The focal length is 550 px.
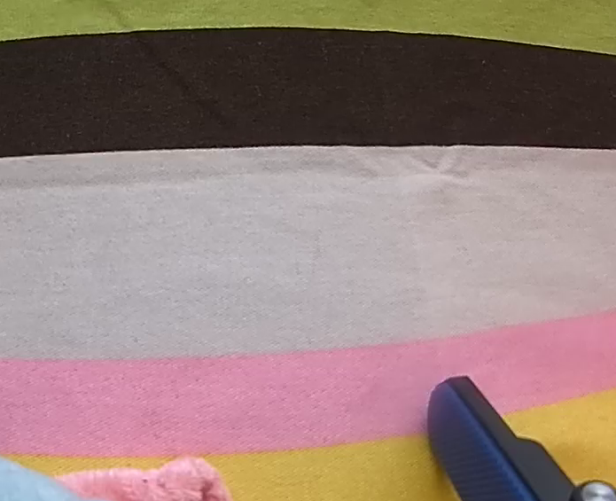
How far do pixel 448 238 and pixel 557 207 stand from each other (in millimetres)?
45

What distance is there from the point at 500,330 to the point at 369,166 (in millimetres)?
59

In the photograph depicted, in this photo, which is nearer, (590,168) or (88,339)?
(88,339)

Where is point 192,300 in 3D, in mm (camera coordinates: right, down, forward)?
(-28, 12, 130)

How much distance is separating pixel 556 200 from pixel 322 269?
3.33 inches

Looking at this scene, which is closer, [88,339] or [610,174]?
[88,339]

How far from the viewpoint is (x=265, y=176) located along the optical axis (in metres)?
0.146

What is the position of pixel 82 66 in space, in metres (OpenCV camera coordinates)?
(-0.066, -0.056, 0.147)

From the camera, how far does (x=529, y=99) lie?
0.177 meters

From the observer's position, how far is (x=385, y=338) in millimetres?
137

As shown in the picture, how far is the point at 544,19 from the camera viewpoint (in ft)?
0.629

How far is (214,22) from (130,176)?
0.060 m

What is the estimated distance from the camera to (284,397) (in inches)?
4.97

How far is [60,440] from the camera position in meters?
0.111

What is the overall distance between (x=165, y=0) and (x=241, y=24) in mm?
27

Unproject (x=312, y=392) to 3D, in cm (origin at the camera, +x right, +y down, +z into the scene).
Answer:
(0.2, 3.4, 12.8)

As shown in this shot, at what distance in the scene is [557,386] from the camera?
142 mm

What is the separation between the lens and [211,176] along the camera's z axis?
0.142 metres

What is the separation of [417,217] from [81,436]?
10.4 cm

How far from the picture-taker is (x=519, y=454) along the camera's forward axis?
9.6cm
